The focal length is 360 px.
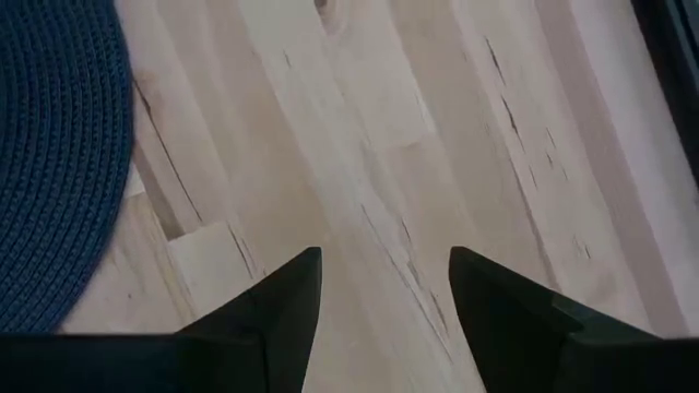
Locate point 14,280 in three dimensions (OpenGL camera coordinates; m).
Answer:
(-0.175, -0.042, -0.182)

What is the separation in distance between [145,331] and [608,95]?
341mm

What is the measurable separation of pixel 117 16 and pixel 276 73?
0.092 metres

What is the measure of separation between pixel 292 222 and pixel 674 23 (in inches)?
11.80

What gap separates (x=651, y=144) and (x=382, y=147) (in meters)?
0.207

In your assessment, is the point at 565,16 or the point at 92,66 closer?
the point at 92,66

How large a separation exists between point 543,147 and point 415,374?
17.4cm

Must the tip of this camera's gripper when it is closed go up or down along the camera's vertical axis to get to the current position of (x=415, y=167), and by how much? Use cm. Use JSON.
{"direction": "up", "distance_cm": 3.8}

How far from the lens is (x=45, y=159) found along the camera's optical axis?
186 millimetres

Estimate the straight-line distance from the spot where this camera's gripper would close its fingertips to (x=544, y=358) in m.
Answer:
0.054

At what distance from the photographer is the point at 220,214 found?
0.204 m

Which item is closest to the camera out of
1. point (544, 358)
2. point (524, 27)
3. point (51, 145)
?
point (544, 358)

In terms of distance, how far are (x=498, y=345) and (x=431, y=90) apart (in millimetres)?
185

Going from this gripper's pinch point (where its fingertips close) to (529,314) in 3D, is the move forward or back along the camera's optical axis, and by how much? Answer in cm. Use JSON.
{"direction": "back", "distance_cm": 4.3}

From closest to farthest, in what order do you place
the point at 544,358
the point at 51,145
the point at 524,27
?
the point at 544,358 < the point at 51,145 < the point at 524,27

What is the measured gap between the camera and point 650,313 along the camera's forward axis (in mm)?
255

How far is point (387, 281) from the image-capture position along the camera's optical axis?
22.0 cm

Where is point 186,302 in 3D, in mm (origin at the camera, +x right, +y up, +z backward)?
(-93, -59, -199)

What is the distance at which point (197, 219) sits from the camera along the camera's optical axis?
201 mm

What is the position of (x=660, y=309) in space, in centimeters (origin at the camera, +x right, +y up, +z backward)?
(22.6, -8.1, -25.6)

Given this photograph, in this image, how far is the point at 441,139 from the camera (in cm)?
23.0

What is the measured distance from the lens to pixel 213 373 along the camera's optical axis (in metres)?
0.040

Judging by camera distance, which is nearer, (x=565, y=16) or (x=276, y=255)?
(x=276, y=255)

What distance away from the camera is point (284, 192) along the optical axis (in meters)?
0.211

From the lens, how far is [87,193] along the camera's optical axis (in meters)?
0.190

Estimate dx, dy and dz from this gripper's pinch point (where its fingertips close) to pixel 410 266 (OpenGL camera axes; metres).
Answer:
(0.027, -0.024, -0.114)
